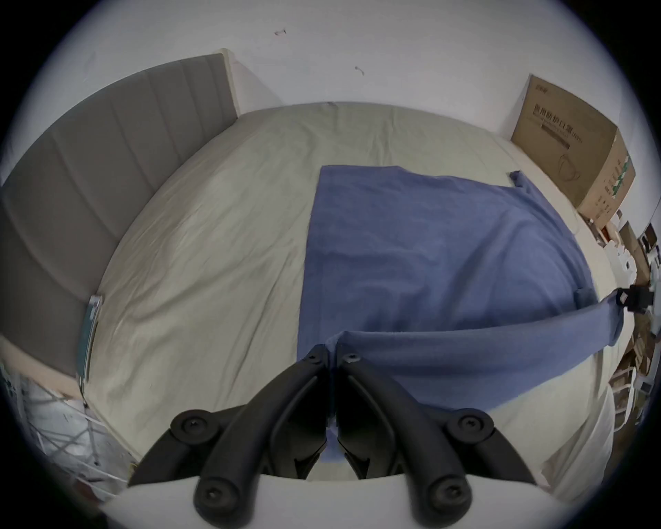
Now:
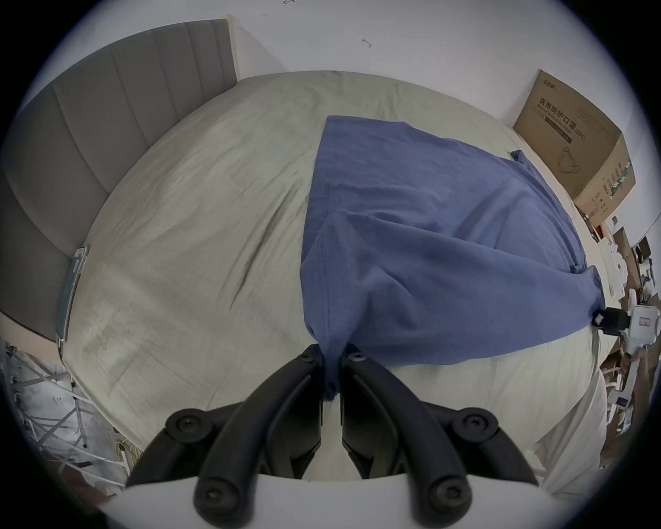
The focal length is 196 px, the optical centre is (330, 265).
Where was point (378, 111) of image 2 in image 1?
[372, 152]
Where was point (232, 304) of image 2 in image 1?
[239, 372]
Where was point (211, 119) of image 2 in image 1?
[212, 167]
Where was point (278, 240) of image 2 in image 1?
[275, 314]
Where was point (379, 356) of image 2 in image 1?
hidden
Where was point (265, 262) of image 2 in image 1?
[265, 336]
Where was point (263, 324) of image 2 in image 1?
hidden
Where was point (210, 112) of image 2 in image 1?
[211, 158]
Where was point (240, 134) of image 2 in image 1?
[239, 189]
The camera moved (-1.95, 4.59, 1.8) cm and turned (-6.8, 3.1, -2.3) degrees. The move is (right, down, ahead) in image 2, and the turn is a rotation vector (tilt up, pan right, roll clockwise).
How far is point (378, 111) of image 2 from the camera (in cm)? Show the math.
Same point in image 1: (372, 152)
Lens distortion: too large to triangulate
Depth ≈ 31.8 cm
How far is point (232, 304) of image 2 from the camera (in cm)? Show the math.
Same point in image 1: (239, 372)
Lens distortion: too large to triangulate
Depth ≈ 13.8 cm
